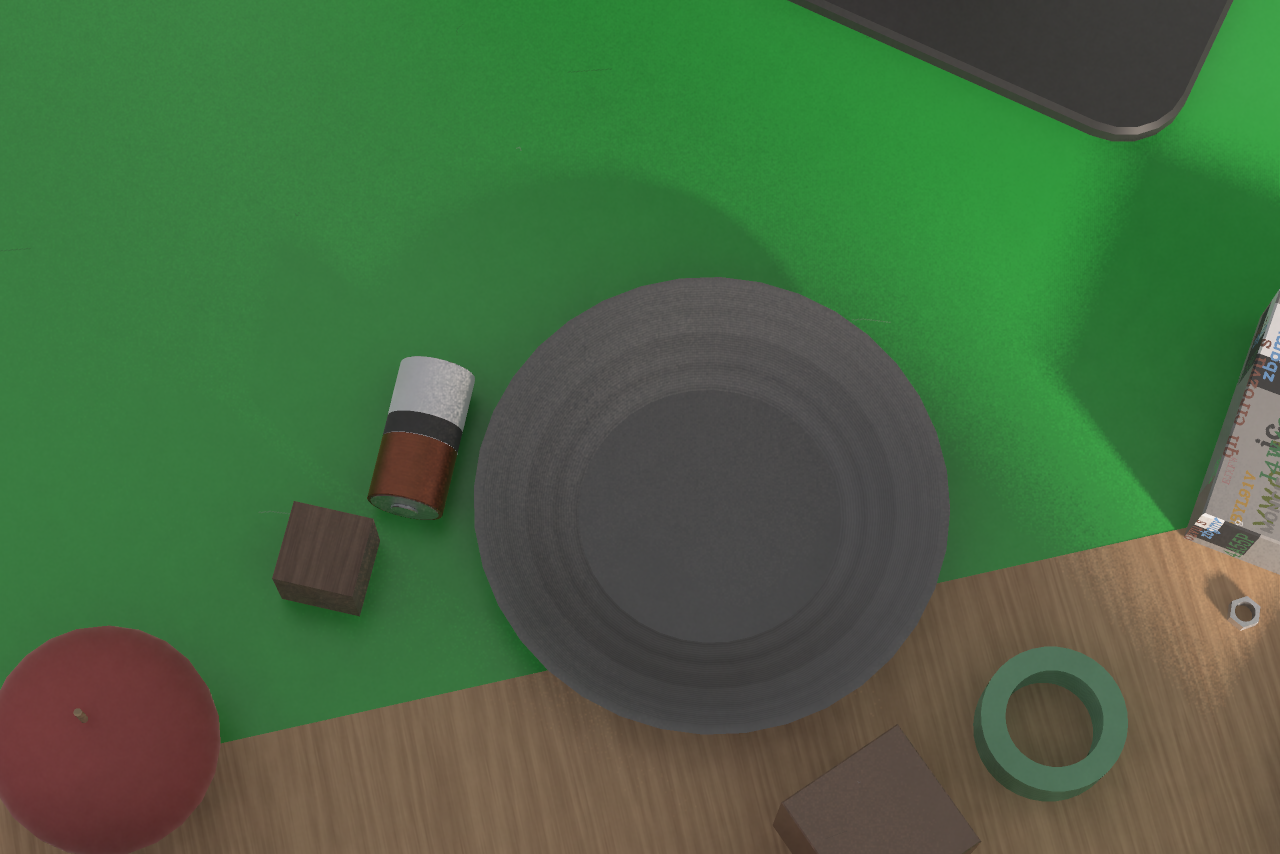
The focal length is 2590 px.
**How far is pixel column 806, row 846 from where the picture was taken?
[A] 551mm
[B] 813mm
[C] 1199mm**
B

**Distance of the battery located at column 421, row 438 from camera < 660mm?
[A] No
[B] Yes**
A

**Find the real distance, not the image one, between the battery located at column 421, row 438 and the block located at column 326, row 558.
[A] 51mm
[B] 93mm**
A

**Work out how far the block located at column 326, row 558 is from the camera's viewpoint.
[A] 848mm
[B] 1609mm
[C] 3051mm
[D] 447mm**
A

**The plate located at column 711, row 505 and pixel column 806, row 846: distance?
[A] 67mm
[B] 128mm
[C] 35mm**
B

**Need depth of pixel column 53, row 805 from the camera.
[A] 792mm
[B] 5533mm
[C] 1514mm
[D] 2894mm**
A

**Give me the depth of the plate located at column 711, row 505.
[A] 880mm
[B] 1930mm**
A

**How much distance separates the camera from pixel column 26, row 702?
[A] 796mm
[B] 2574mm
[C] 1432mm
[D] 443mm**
A

